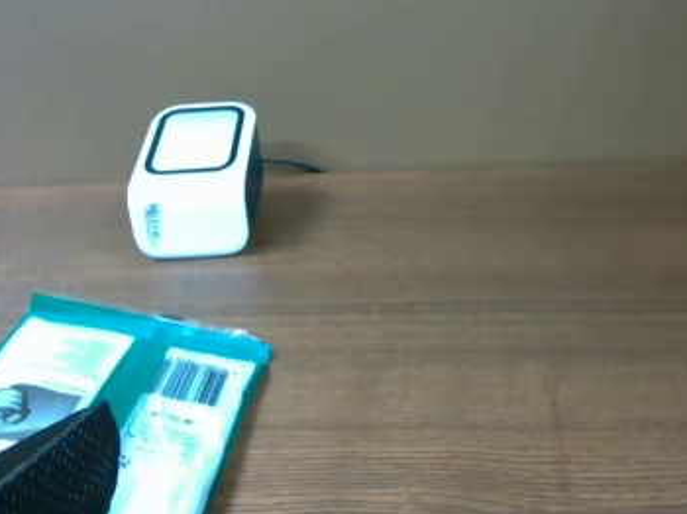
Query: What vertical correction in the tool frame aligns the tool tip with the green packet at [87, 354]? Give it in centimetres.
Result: down by 14.7
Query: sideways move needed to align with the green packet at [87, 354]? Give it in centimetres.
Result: left by 18.7
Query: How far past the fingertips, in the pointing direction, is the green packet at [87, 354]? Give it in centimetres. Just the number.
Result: 21.1
